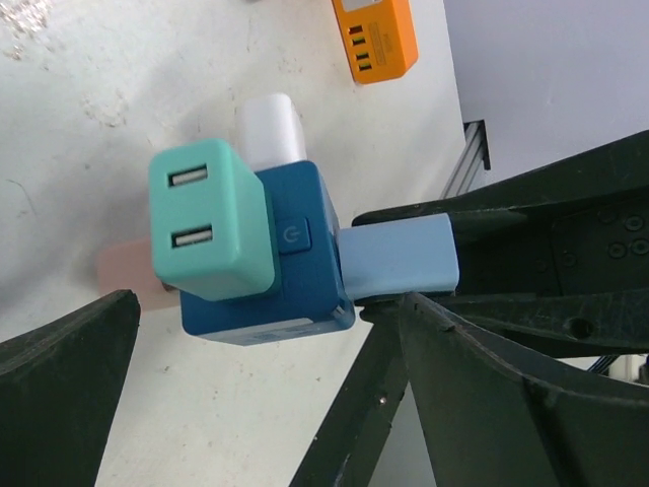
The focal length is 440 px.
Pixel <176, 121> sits 23.5 cm from the camera.
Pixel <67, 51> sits 18.3 cm from the camera.
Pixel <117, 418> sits 21.3 cm from the camera.
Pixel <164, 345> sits 23.6 cm from the camera.
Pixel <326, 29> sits 35.4 cm from the camera.
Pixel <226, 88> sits 26.6 cm from the camera.
